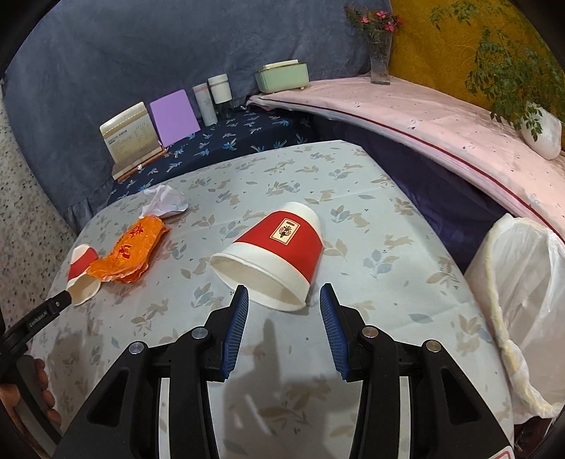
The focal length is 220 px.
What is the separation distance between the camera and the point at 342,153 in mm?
338

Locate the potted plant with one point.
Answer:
(540, 131)

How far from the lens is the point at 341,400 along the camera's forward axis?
11.1 cm

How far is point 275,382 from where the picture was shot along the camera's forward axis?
0.420 ft

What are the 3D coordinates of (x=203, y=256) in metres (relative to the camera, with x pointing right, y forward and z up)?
(-0.087, 0.226, -0.020)

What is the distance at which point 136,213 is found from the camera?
0.34 meters

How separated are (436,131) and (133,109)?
0.95m

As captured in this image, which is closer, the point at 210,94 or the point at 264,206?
the point at 264,206

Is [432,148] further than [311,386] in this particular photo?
Yes

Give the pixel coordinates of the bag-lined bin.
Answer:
(523, 304)

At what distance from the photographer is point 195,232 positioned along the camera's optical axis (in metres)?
0.26

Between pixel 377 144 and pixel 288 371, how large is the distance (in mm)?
589

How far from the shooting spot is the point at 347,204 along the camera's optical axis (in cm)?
24.3

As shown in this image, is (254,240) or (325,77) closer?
(254,240)

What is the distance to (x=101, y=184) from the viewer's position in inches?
25.30

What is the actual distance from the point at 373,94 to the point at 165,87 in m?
0.79

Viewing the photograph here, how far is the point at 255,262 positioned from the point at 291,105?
0.59 metres

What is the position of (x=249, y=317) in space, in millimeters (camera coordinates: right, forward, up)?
(-28, 168, -65)

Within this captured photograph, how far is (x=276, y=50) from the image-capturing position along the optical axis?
0.69 m
